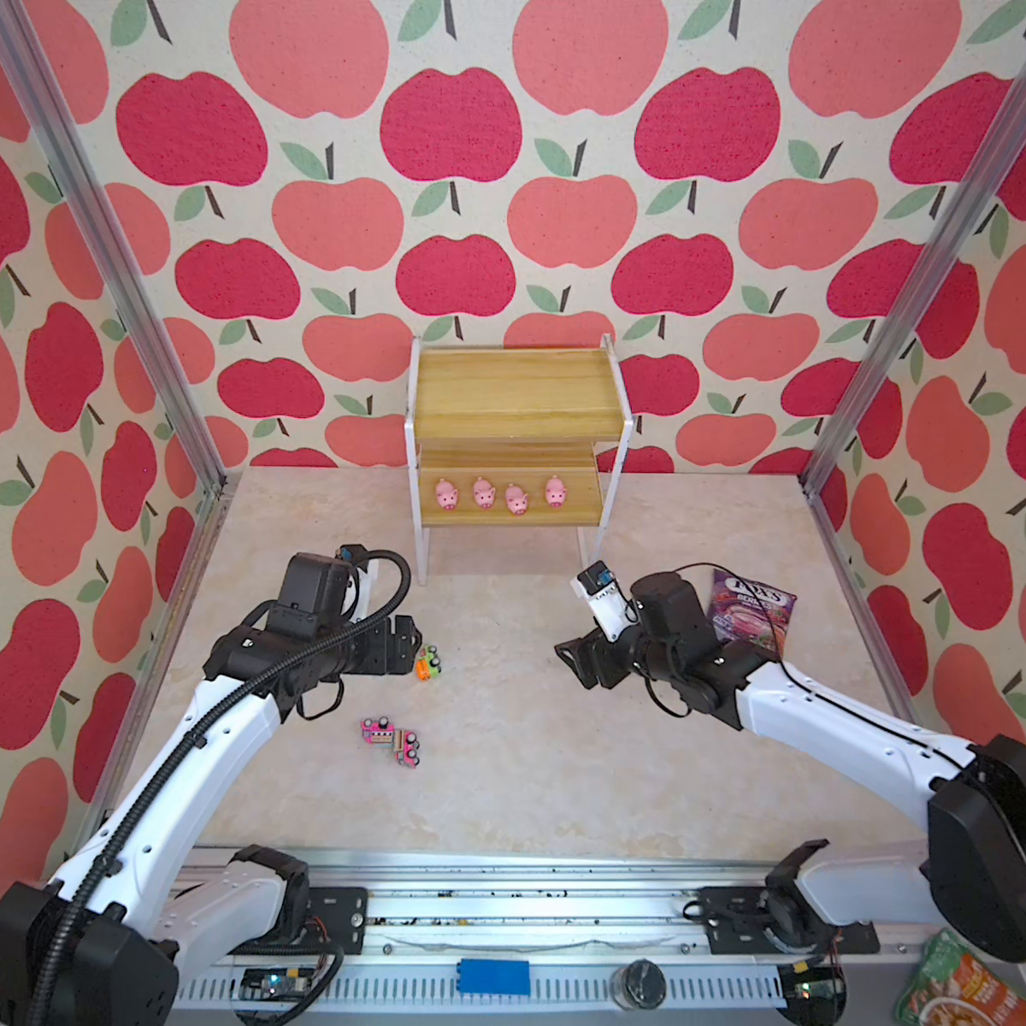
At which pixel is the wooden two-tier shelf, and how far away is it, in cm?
(521, 435), 82.3 cm
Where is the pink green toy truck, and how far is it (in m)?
(406, 743), 0.874 m
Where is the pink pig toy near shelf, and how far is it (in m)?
(556, 491), 0.963 m
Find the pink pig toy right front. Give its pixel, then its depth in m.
(483, 492), 0.959 m
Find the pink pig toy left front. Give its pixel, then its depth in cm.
(445, 494), 95.8 cm
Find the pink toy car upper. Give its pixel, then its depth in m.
(380, 733), 0.885 m
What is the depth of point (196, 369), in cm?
108.4
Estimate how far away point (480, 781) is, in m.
0.86
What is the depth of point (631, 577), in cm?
108.8
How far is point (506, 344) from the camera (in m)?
1.06
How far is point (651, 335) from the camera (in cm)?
105.5
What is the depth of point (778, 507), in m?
1.19
